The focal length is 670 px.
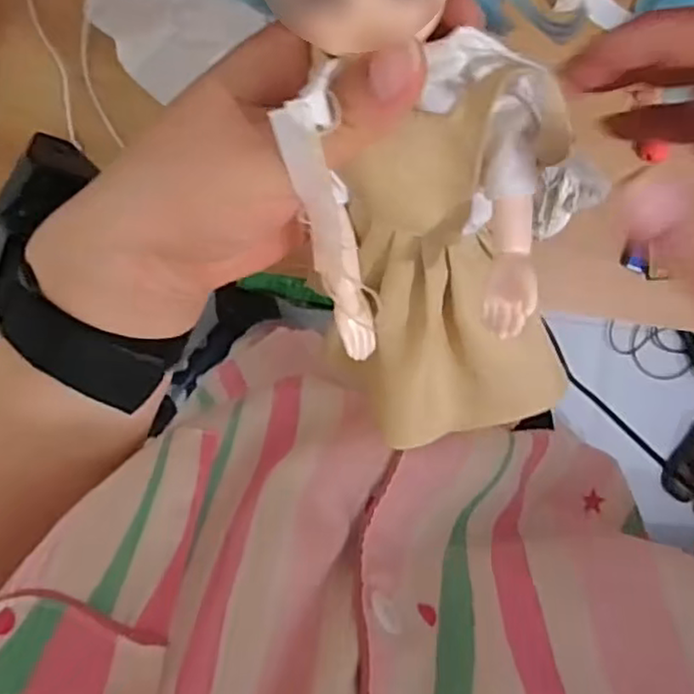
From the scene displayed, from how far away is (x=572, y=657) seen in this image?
24.5 cm

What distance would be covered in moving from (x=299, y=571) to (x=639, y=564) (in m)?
0.131

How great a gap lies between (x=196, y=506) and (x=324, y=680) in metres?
0.077

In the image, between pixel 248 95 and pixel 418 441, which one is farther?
pixel 418 441

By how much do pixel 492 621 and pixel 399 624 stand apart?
0.110 feet

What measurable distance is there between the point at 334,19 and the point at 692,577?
9.22 inches

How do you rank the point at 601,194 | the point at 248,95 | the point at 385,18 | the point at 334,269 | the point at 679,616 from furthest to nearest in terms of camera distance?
the point at 601,194 > the point at 679,616 > the point at 334,269 > the point at 248,95 > the point at 385,18

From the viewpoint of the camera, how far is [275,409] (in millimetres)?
317

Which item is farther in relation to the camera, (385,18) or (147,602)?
(147,602)

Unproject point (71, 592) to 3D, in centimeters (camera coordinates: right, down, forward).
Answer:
(-8.4, 7.3, 21.9)

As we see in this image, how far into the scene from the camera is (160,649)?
226 millimetres

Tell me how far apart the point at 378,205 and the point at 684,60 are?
0.335 ft

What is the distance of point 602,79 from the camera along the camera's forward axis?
8.46 inches

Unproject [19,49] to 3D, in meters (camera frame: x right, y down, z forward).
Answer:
(-0.309, -0.281, 0.604)

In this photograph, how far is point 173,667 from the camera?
0.730 feet

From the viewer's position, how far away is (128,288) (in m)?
0.232

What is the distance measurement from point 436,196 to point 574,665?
166 millimetres

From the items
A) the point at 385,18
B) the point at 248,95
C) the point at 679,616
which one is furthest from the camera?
the point at 679,616

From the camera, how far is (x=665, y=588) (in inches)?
10.24

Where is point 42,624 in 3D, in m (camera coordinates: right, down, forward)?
(-0.087, 0.077, 0.206)

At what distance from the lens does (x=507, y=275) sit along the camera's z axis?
7.76 inches

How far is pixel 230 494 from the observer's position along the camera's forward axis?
0.912 ft

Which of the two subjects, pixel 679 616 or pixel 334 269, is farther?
pixel 679 616
